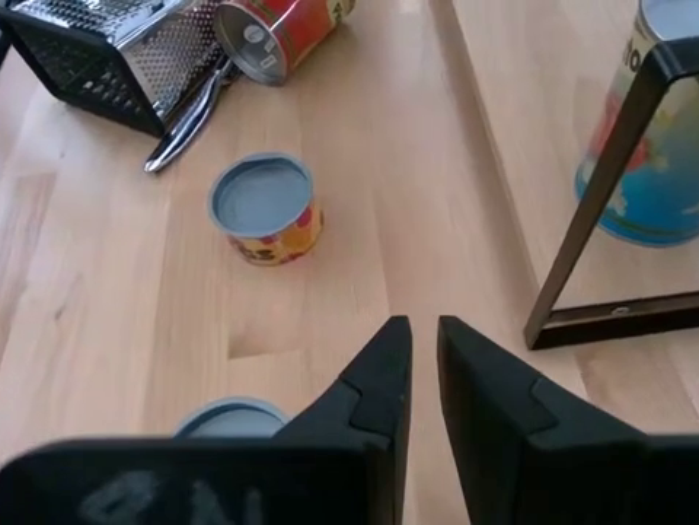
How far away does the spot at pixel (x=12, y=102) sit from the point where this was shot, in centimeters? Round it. 43 cm
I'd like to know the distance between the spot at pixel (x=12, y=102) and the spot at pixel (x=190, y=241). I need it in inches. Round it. 10 in
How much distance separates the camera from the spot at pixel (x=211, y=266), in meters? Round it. 0.31 m
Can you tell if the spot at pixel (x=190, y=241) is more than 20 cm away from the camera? yes
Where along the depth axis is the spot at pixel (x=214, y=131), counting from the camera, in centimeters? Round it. 37 cm
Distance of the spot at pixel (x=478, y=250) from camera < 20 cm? no
